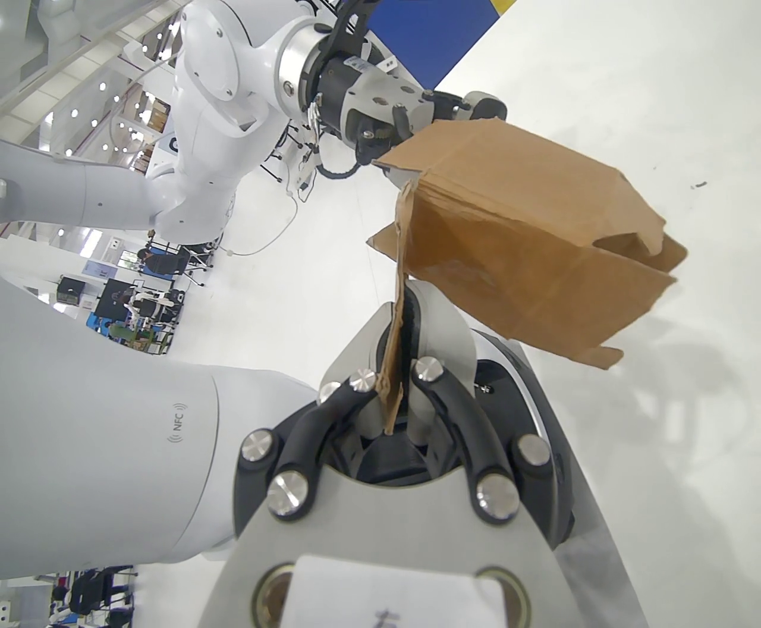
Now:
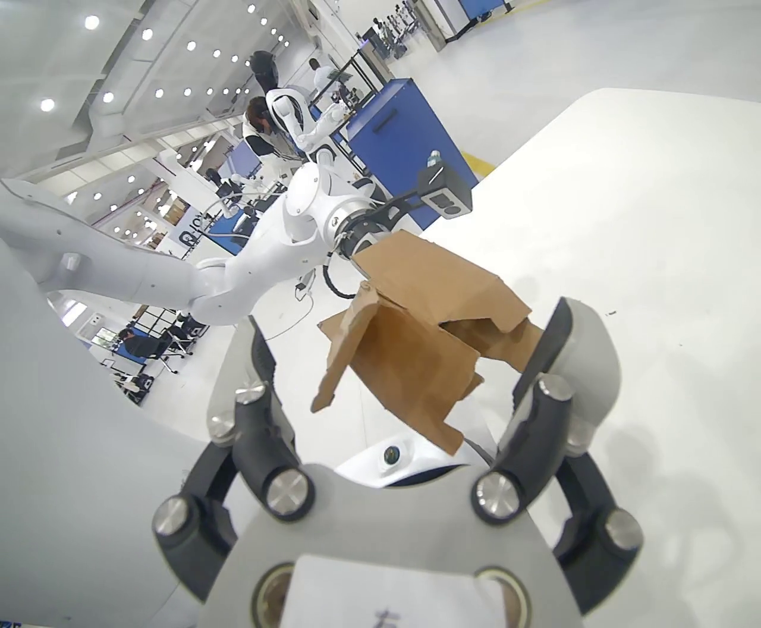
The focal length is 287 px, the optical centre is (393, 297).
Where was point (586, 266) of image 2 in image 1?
[667, 116]
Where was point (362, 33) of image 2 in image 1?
out of view
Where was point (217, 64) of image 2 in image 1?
out of view
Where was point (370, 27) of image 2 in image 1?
out of view
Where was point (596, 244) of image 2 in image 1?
[683, 83]
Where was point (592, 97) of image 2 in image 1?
out of view
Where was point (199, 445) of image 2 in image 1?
[201, 373]
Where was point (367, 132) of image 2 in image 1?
out of view
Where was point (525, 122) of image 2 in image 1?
out of view
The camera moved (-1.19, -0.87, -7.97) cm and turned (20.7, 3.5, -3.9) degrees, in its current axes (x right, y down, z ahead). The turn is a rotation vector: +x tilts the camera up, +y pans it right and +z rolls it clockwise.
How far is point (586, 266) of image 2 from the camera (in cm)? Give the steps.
Match in image 1: (667, 116)
Lens distortion: too large to triangulate
Depth by eye ≈ 41.5 cm
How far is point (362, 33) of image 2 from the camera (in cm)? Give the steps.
Match in image 1: out of view, so can't triangulate
Depth by eye ≈ 492.5 cm
